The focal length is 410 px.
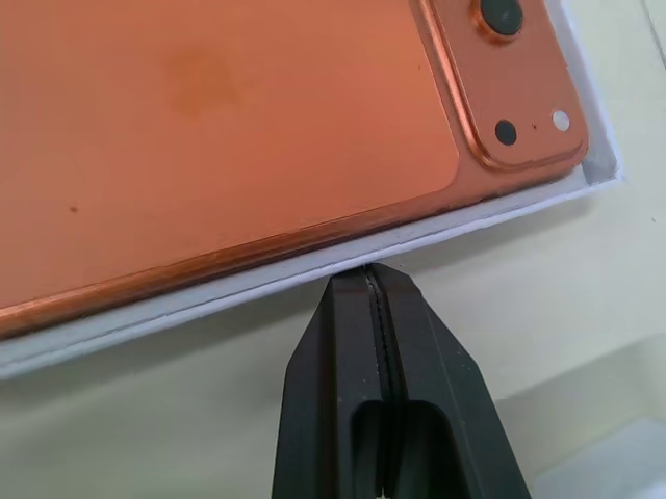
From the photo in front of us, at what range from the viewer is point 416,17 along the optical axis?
0.099 m

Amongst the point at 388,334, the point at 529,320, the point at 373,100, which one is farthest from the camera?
the point at 529,320

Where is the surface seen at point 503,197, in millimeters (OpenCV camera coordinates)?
(45, -14, 106)

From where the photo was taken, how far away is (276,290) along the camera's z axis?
8.5cm

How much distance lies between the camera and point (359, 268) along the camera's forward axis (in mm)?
88

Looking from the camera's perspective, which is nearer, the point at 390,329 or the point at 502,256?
the point at 390,329

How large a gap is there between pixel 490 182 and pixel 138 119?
0.264ft

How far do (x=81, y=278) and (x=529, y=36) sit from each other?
12.1cm

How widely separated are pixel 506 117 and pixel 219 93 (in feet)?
0.228

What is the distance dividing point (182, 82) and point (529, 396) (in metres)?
0.127

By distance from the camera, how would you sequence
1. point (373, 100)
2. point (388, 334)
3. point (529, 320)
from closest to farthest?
1. point (388, 334)
2. point (373, 100)
3. point (529, 320)

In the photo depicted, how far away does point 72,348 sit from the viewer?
0.076 m

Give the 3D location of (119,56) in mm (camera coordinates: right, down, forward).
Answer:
(-41, -38, 80)

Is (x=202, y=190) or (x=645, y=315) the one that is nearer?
(x=202, y=190)

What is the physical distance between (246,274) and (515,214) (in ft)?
0.231

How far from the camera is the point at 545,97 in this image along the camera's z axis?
0.107m

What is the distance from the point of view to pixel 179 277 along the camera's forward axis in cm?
7.8

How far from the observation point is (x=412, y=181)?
9.2 centimetres

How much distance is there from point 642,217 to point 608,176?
0.039 meters

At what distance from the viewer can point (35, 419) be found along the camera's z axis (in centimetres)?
8.9

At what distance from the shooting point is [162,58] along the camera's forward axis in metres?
0.082

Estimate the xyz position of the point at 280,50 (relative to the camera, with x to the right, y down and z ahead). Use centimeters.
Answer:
(-1.0, -4.3, 8.8)

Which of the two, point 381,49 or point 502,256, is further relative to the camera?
point 502,256
